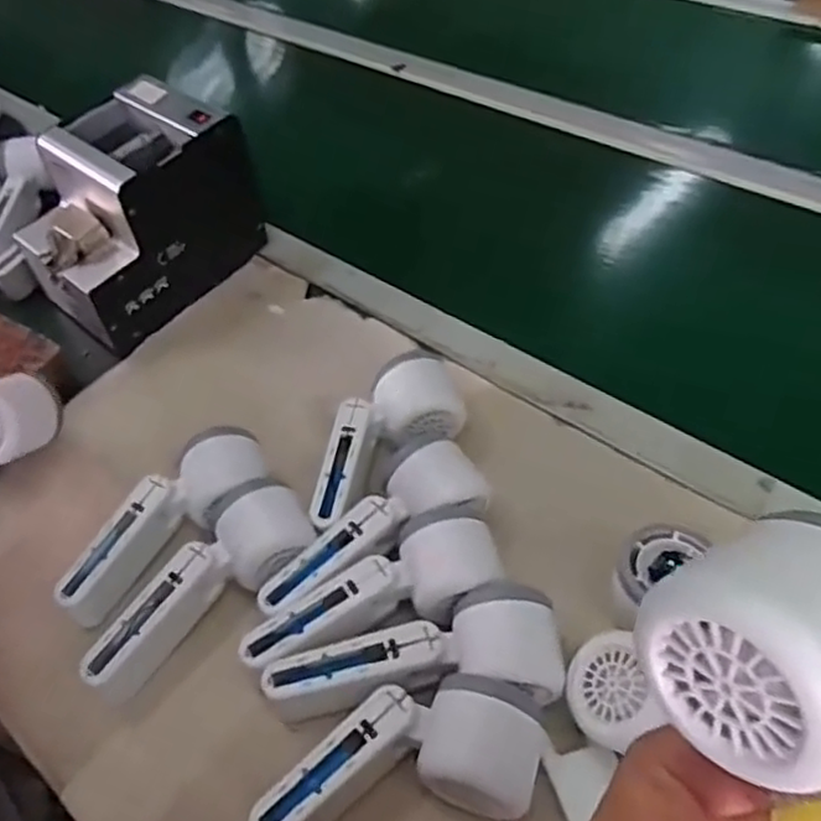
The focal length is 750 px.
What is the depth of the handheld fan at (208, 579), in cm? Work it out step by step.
Edges: (86, 683), (297, 500)
Real size ≈ 18.0 cm
Apparent size = √((297 - 86)² + (683 - 500)²) = 279 px
Distance from the camera = focal length · real size / apparent size = 750 · 18.0 / 279 = 48.4 cm
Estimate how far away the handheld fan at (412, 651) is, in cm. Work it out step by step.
Edges: (261, 676), (563, 657)
Real size ≈ 18.0 cm
Apparent size = √((563 - 261)² + (676 - 657)²) = 303 px
Distance from the camera = focal length · real size / apparent size = 750 · 18.0 / 303 = 44.6 cm
